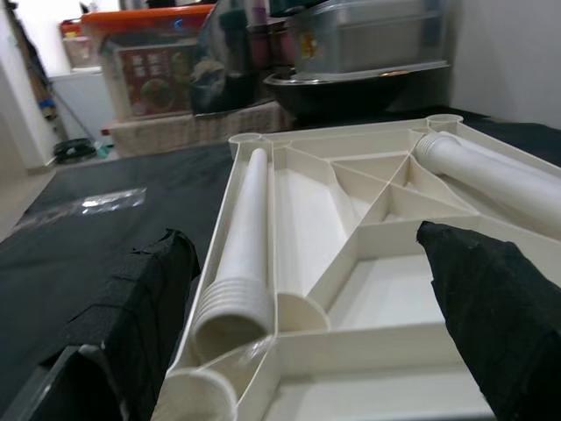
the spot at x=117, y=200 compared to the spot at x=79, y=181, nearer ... The spot at x=117, y=200
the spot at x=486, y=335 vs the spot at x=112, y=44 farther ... The spot at x=112, y=44
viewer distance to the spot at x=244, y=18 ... 973 millimetres
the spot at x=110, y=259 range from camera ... 329 millimetres
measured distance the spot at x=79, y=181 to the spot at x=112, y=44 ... 519 millimetres
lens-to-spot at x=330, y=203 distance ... 351 millimetres
